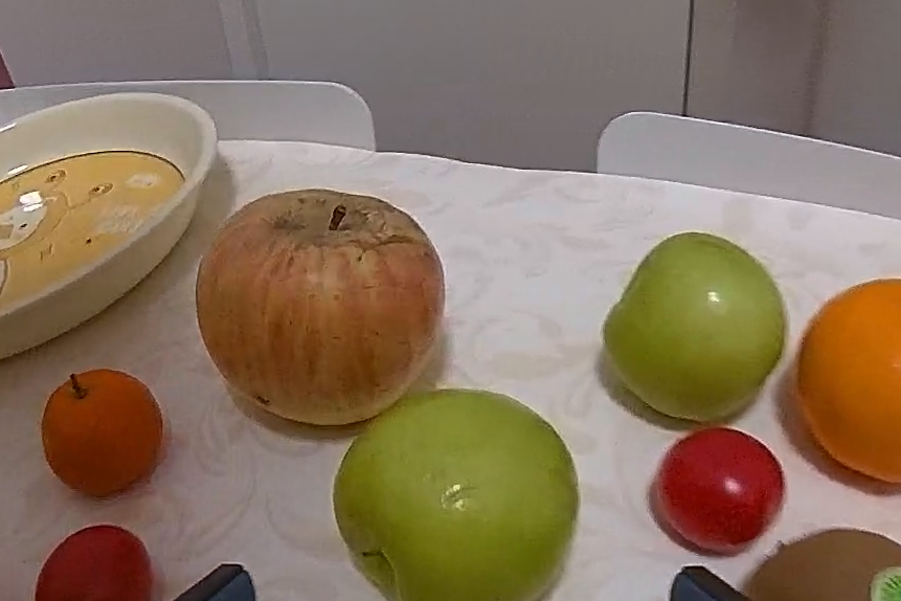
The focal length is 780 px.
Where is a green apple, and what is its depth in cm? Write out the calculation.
Position in the image: (455, 497)
Edges: (376, 419), (547, 590)
Span in pixels = sqrt((547 - 376)^2 + (590 - 419)^2) = 242 px
Physical span ≈ 5.3 cm
Depth = focal length * physical span / span in pixels = 780 * 5.3 / 242 = 17.1 cm
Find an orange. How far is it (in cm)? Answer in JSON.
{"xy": [892, 365], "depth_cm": 18.0}
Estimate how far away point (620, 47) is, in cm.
109.5
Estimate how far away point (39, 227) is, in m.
0.329
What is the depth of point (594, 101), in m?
1.175
